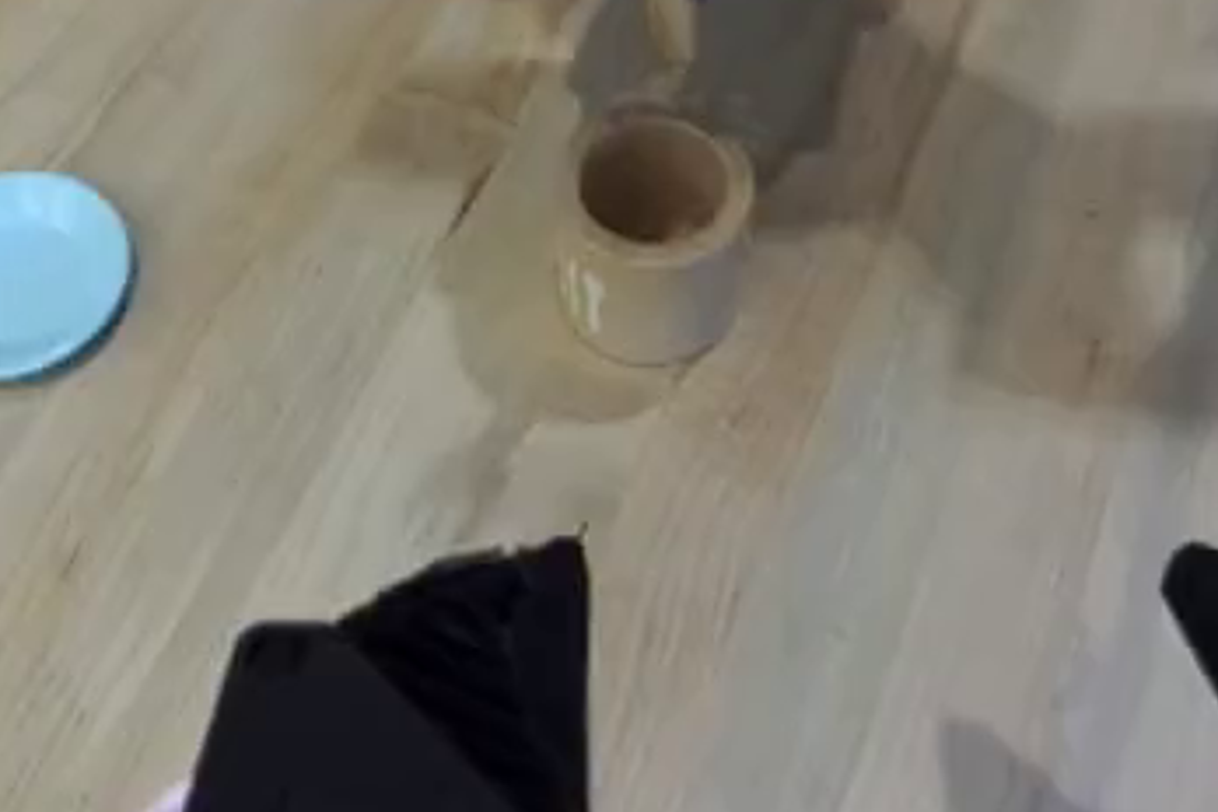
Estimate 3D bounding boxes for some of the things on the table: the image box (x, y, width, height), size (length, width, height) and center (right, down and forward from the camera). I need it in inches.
- wooden cup: [556, 108, 200, 256], [2.3, 2.1, 2.3], [0.6, -1.9, 15.5] in

